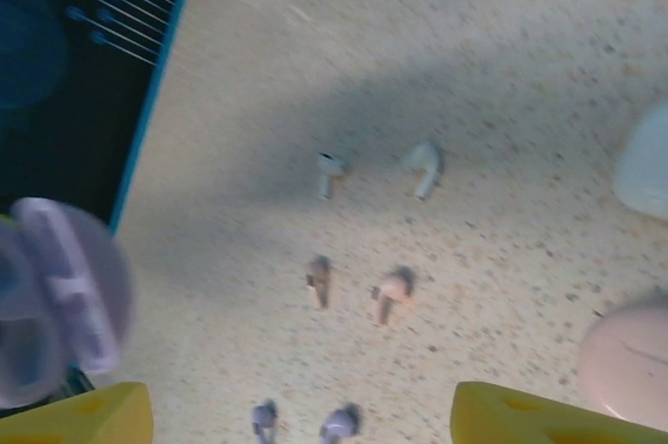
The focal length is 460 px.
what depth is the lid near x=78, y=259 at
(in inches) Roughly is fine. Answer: 4
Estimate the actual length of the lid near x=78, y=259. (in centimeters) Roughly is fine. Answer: 4
